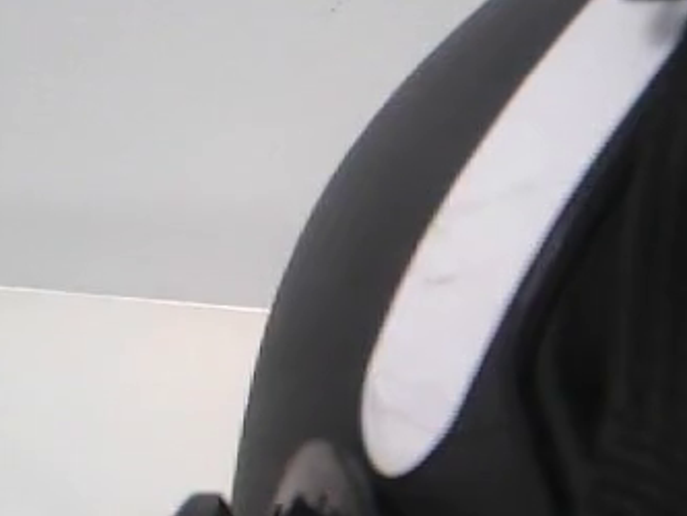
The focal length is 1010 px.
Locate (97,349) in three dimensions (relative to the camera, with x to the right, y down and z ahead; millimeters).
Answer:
(-150, 56, 628)

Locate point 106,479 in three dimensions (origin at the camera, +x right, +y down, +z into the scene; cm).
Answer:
(-13.5, 12.7, 58.4)

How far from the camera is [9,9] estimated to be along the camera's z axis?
515 mm

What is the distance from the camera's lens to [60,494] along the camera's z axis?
23.04 inches

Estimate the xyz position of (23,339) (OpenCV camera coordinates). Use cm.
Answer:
(-19.8, 5.1, 64.1)

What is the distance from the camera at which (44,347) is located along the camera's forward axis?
63.6 cm

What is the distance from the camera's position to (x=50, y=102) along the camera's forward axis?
1.831ft

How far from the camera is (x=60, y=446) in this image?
60.1 centimetres

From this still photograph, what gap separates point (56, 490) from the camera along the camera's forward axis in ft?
1.926

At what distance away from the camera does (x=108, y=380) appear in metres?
0.617

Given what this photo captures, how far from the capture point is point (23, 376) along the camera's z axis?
0.628 m

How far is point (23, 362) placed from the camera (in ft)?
2.077
